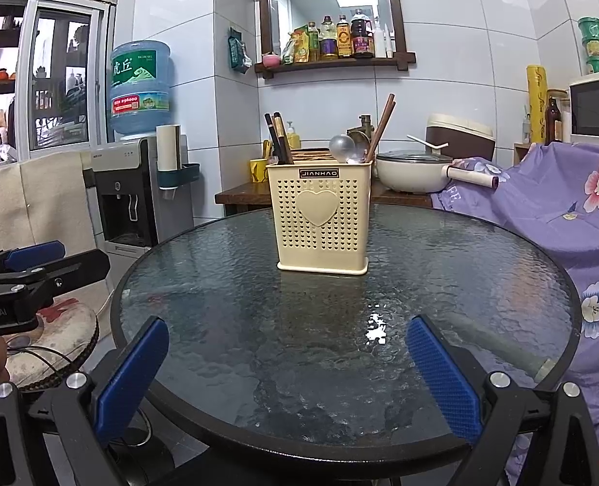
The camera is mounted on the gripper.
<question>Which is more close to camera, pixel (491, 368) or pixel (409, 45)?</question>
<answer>pixel (491, 368)</answer>
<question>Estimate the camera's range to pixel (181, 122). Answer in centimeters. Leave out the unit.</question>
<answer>113.9</answer>
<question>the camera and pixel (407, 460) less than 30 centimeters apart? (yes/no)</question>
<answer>yes</answer>
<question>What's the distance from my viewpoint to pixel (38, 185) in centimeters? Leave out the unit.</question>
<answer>78.9</answer>
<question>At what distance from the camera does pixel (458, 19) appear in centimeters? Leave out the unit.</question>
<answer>97.2</answer>
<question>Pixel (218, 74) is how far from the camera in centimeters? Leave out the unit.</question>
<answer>105.5</answer>
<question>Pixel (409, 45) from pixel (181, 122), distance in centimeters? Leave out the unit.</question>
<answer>110.8</answer>
